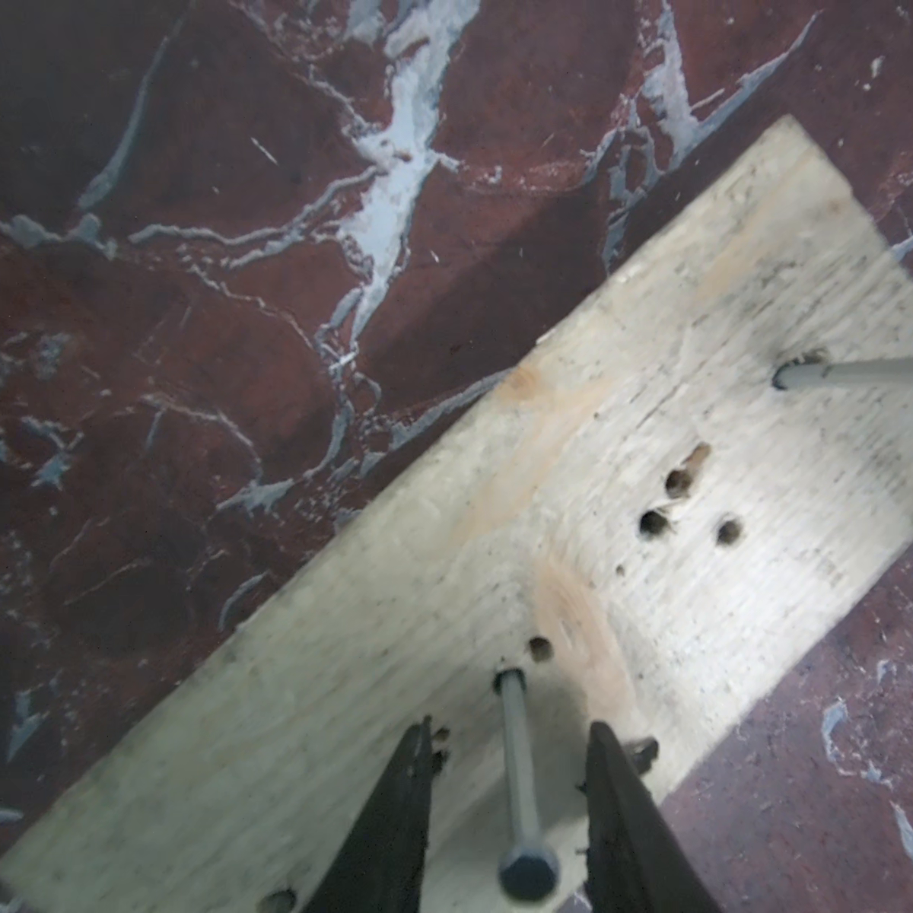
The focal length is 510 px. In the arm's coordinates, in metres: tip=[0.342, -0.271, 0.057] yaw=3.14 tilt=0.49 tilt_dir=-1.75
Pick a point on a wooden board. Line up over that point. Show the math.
Wooden board: at (501, 549)
Where the gripper would land: (507, 735)
Offset right in the image: about -0.001 m
Offset up in the image: about 0.033 m
Image right, in the arm's axes = (cos(yaw), sin(yaw)) = (cos(3.14), sin(3.14)) = (-1.000, 0.002)
Image up, in the arm's axes = (-sin(yaw), cos(yaw)) = (-0.002, -1.000)
Move = offset right * image right + offset up * image up = -0.001 * (-1.000, 0.002) + 0.033 * (-0.002, -1.000) = (0.001, -0.033) m
New position = tip + move = (0.342, -0.271) + (0.001, -0.033) = (0.343, -0.304) m
Length of the move = sqrt(0.001^2 + (-0.033)^2) = 0.033 m
Lined up already (within 0.02 m)? 0.033 >= 0.02, so no
